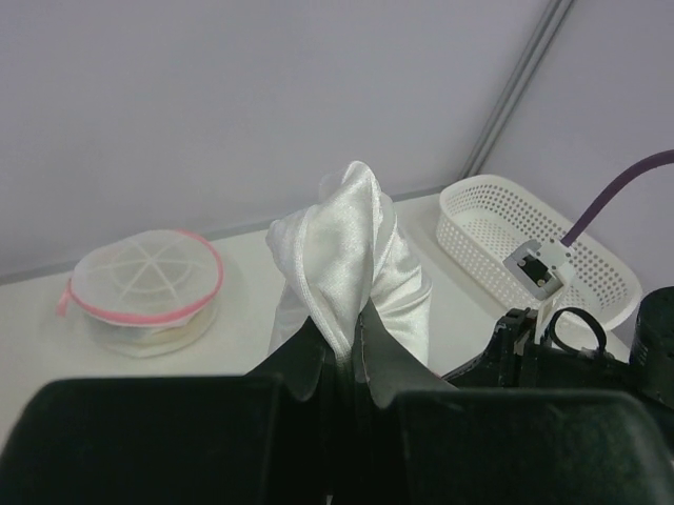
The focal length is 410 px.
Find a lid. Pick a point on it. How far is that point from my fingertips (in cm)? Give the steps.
Where the fingertips would meet: at (345, 306), depth ≈ 14.9 cm
Lid: at (155, 278), depth ≈ 46.8 cm
Ahead = object depth - fingertip depth = 46.8 - 14.9 = 31.9 cm
Right of the fingertips ≈ -21.5 cm
Down from the fingertips ≈ 1.0 cm
Total distance = √(ahead² + right² + down²) = √(31.9² + (-21.5)² + 1.0²) = 38.5 cm
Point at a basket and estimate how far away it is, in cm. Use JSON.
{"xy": [490, 215], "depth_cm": 87.6}
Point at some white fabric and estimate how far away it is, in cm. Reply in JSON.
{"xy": [340, 251], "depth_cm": 10.9}
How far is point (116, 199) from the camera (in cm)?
55.6
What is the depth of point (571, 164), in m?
0.781
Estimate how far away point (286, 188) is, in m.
0.711
